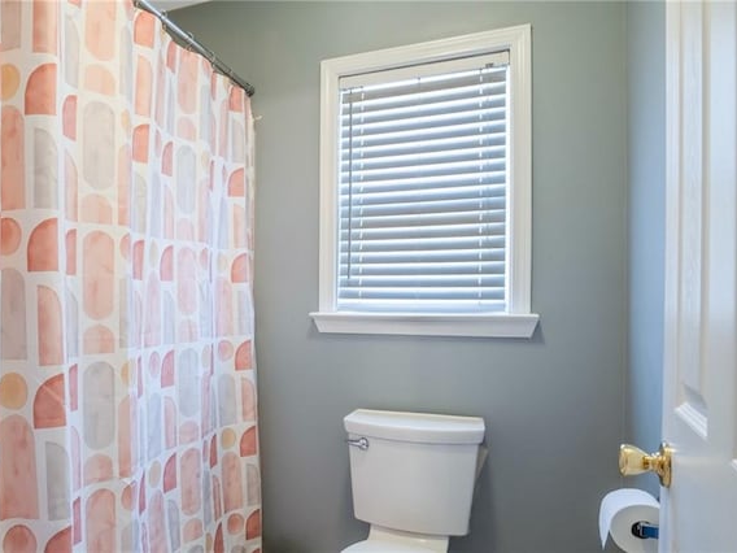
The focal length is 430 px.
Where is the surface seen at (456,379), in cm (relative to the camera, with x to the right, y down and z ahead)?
(31, 37, 154)

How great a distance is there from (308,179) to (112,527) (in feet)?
4.17

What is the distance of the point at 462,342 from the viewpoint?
1.53 m

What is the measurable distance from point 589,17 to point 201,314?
1.63 m

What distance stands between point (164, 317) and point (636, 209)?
1.44 meters

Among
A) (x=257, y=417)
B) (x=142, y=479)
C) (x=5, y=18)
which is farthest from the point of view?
(x=257, y=417)

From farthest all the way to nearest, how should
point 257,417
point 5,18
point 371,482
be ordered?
point 257,417
point 371,482
point 5,18

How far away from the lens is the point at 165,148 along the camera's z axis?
1364 millimetres

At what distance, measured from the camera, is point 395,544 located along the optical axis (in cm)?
140

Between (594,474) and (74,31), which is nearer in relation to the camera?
(74,31)

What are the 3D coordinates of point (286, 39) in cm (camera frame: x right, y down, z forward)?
(-34, -97, 177)

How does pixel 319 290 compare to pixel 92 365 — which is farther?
pixel 319 290

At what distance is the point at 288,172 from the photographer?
177cm

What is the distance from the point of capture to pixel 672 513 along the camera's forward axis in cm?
68

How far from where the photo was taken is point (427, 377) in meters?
1.57

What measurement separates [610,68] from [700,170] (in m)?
1.04

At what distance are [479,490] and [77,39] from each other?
1.75 meters

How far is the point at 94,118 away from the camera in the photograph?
3.51ft

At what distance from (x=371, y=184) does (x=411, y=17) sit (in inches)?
24.7

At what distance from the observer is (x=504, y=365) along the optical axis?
1.49 m

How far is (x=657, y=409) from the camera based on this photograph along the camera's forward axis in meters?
1.06

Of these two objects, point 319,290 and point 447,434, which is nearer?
point 447,434

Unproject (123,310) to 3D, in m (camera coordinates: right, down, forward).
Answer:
(-0.62, 0.09, 1.10)
